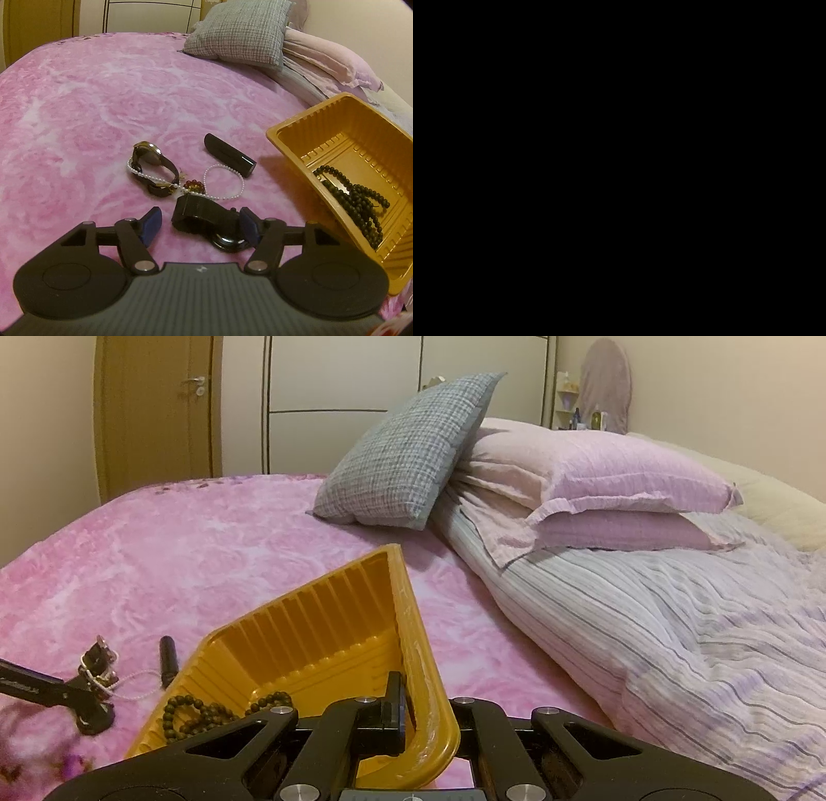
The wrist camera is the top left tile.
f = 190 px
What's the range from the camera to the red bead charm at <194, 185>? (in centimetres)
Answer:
19.6 cm
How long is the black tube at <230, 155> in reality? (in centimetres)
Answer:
7.6 cm
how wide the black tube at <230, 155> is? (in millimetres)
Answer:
24 mm
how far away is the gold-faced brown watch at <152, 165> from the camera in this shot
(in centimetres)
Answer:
21.3 cm
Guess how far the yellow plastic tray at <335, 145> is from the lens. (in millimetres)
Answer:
265 mm
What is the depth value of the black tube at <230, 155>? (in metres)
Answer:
0.238 m
